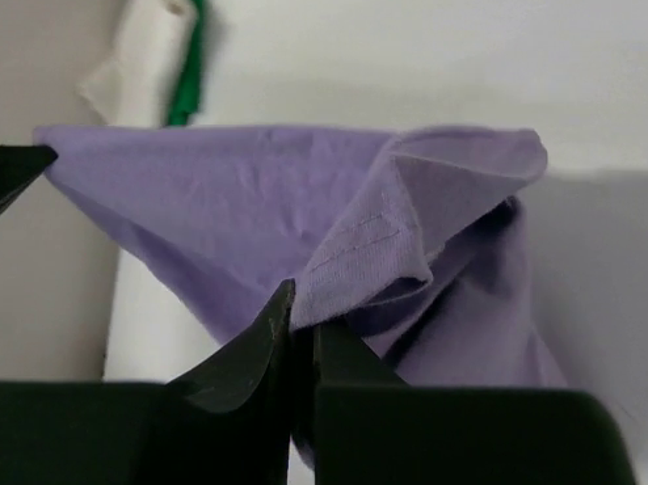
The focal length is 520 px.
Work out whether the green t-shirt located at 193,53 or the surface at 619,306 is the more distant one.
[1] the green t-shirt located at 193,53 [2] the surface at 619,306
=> 1
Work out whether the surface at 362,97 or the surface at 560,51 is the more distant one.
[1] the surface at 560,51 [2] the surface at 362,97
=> 2
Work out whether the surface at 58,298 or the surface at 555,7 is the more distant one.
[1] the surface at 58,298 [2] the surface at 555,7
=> 1
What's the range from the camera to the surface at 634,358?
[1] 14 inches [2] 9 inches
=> 1
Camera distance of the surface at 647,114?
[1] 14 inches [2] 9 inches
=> 1
